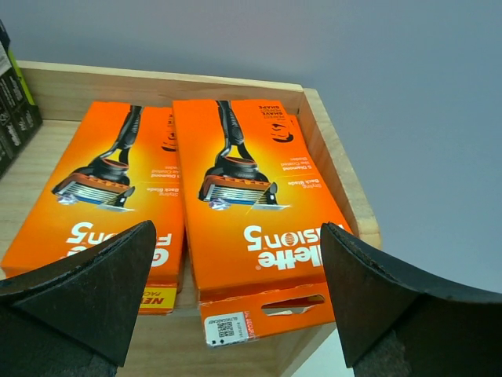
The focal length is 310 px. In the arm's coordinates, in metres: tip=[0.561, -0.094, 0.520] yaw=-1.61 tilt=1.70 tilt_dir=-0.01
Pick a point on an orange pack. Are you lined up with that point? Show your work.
Orange pack: at (259, 200)
Where the gripper would land if it went straight down: (232, 258)
Offset right in the picture ≈ 0.014 m
Offset up in the picture ≈ 0.045 m
Picture right, in the arm's axes = (cos(yaw), sin(yaw)) = (cos(-1.61), sin(-1.61)) = (-0.039, -0.999)
Picture up, in the arm's axes = (-sin(yaw), cos(yaw)) = (0.999, -0.039)
Move = offset right * picture right + offset up * picture up = 0.014 * (-0.039, -0.999) + 0.045 * (0.999, -0.039) = (0.044, -0.016) m
Target = tip + move = (0.561, -0.094) + (0.044, -0.016) = (0.605, -0.110) m
Distance to move = sqrt(0.044^2 + (-0.016)^2) = 0.047 m
Lined up (within 0.02 m)? 0.047 >= 0.02, so no
